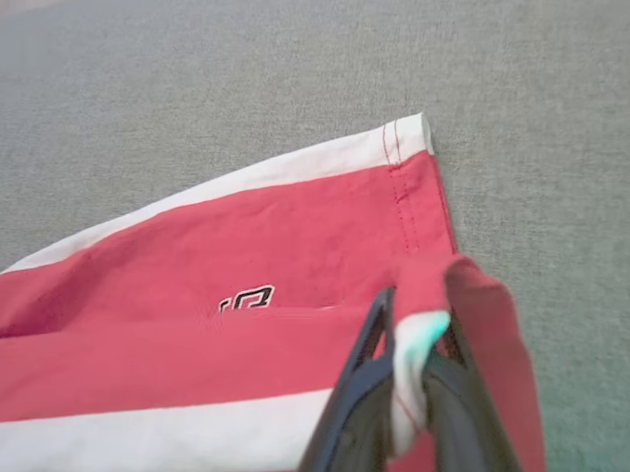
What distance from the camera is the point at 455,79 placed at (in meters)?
0.231

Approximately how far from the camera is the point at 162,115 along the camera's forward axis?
303 mm

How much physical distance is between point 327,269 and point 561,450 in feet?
0.352

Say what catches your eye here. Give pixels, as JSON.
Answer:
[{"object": "small printed logo", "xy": [247, 299]}]

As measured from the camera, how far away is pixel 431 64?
0.792 feet

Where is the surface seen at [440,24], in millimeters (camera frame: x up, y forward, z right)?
(121, 251, 71)

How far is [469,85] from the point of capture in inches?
8.90

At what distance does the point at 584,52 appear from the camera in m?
0.208

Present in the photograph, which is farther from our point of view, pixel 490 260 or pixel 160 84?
pixel 160 84

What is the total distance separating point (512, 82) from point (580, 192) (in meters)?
0.070

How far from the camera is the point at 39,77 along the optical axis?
380 millimetres

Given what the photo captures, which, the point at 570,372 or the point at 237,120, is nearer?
the point at 570,372

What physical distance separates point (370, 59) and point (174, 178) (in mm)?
129

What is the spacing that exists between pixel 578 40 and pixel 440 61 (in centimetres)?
7.2

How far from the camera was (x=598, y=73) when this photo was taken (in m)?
0.200

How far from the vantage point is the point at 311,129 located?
25.2cm

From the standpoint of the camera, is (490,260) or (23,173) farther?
(23,173)

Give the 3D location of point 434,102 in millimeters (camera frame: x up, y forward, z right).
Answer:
(69, 229, 62)
